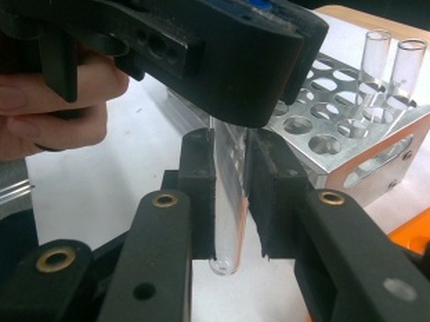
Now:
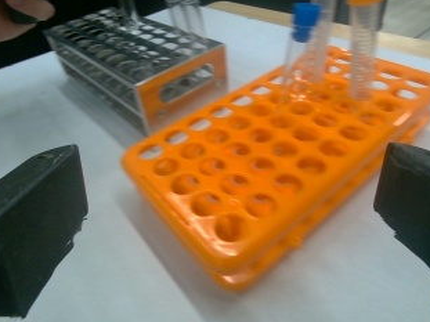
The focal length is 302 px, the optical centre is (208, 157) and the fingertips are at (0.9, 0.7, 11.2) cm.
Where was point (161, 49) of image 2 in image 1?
[337, 100]
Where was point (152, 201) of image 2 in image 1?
out of view
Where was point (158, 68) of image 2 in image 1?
[348, 140]
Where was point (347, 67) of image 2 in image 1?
out of view
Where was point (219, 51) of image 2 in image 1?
out of view
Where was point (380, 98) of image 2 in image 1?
out of view
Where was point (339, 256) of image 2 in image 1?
out of view
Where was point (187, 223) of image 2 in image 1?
out of view
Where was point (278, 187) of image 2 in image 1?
out of view
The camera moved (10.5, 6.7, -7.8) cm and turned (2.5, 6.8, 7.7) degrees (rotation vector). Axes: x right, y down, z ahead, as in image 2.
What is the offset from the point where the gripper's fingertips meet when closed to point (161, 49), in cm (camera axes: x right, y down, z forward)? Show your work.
In image 1: (337, 100)
Lens distortion: small
With the camera's turn undone = (337, 100) rotated by (-2.5, -6.8, -7.7) degrees = (288, 102)
Parallax in x = 288 - 161 = 127 px
Pixels from centre = 288 - 208 = 80 px
Depth = (focal length · move right - pixels from centre · move ahead) / parallax = (302 · 10.5 - 80 · (-7.8)) / 127 = (3171 - (-624)) / 127 = 3795 / 127 = 29.9 cm
Right of the camera = (x - centre x) · depth / focal length = (161 - 208) · 29.9 / 302 = -4.7 cm
Down from the camera = (y - centre y) · depth / focal length = (49 - 157) · 29.9 / 302 = -10.7 cm
Offset = (right, down, depth) - fingertips = (-4.7, -10.7, 29.9) - (0.9, 0.7, 11.2) = (-5.6, -11.4, 18.7) cm
If I closed now, would that point be between the fingertips? no
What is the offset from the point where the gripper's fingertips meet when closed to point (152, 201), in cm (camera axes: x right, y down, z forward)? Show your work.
In image 1: out of view, so can't triangulate
Depth by eye ≈ 19.0 cm
Right of the camera = (x - centre x) · depth / focal length = (152 - 208) · 19.0 / 302 = -3.5 cm
Down from the camera = (y - centre y) · depth / focal length = (201 - 157) · 19.0 / 302 = 2.8 cm
Offset = (right, down, depth) - fingertips = (-3.5, 2.8, 19.0) - (0.9, 0.7, 11.2) = (-4.4, 2.1, 7.8) cm
If I closed now, would that point be between the fingertips? no
